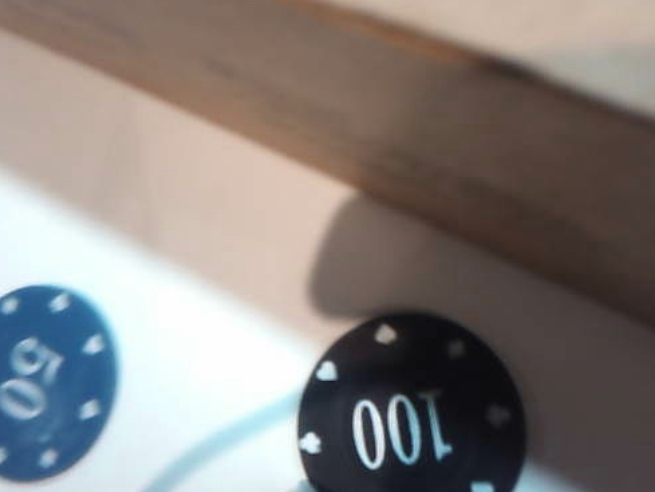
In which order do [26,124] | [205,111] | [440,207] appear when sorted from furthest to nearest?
[26,124]
[205,111]
[440,207]

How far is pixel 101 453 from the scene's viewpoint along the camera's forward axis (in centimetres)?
12.0

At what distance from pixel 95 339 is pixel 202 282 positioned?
0.025m

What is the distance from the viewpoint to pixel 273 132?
10.0 centimetres

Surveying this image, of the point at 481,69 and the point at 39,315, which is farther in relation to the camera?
the point at 39,315

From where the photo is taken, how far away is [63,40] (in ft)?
0.402

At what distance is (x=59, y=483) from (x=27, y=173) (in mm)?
66

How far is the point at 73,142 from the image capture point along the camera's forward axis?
0.136 metres

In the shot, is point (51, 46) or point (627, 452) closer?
point (627, 452)

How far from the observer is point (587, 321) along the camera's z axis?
96mm

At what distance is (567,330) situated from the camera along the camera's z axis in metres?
0.097

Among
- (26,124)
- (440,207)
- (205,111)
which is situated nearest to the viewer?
(440,207)

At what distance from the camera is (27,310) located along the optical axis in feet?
0.429

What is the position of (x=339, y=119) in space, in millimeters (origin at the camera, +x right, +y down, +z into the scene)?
(1, -15, 74)

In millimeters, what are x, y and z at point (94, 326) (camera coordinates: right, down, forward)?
(-47, 16, 125)

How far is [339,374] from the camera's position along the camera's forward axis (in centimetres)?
10.7

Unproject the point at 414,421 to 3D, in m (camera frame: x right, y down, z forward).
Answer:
(0.015, 0.030, 0.101)

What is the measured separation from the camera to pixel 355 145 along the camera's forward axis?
0.265 ft

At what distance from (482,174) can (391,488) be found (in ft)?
0.198

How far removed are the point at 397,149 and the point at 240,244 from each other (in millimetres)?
53

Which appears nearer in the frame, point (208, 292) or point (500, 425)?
point (500, 425)

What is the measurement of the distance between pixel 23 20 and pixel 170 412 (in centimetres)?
8.0
